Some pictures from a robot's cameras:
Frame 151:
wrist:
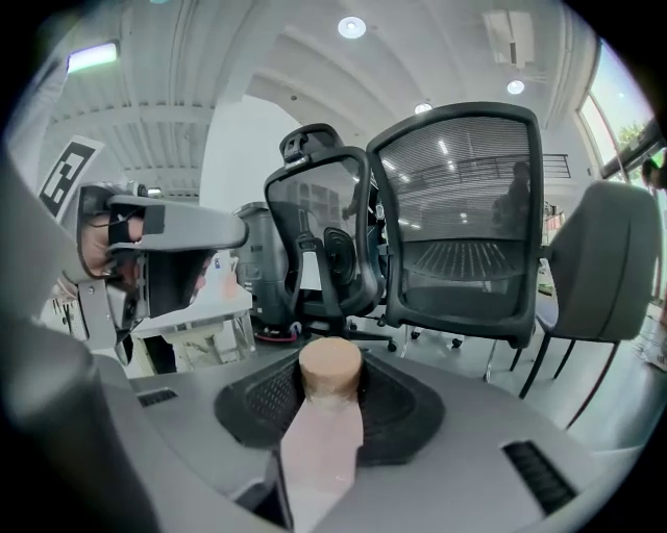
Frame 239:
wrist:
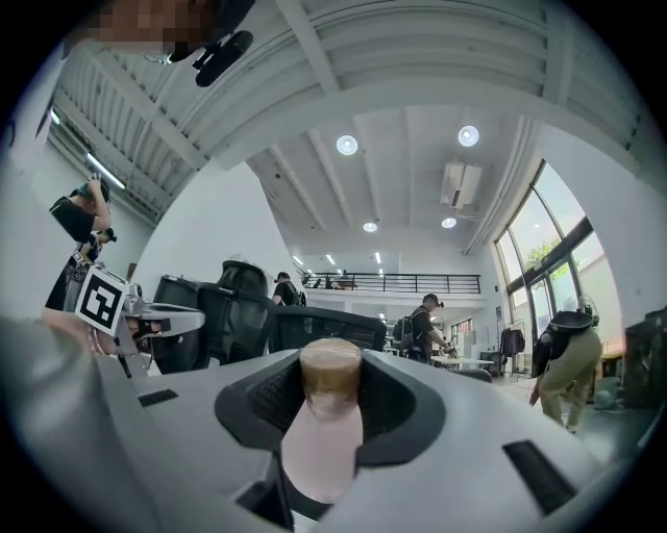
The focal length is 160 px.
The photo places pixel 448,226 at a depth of 186.8 inches.
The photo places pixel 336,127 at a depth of 133.8 inches.
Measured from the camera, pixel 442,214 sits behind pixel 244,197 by 104.6 inches.
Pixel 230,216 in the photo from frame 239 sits 80.3 inches from the camera.
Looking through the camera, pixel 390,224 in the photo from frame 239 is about 242.5 inches away.
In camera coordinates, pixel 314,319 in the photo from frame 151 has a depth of 27.8 inches.
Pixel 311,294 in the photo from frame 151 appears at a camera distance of 26.4 inches.
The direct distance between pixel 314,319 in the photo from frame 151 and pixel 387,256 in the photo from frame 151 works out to 16.8 inches.
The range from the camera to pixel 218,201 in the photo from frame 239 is 65.0 inches.
